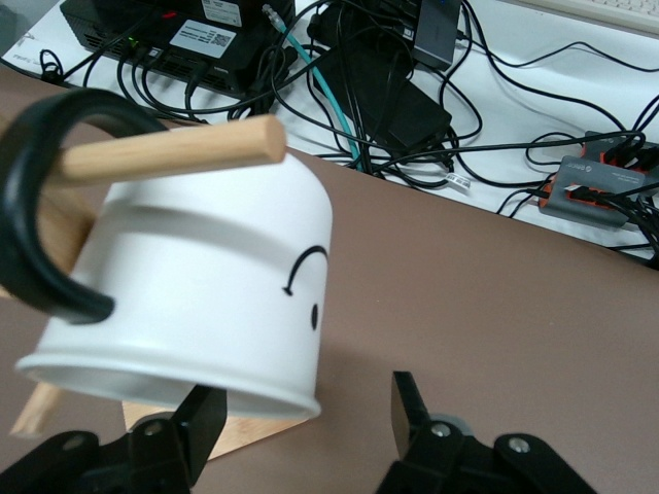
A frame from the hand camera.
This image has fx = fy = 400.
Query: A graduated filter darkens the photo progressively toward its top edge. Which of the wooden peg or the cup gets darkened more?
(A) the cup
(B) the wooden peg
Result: B
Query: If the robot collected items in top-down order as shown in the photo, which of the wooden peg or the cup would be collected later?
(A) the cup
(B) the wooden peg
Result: A
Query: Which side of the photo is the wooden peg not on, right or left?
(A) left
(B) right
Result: B
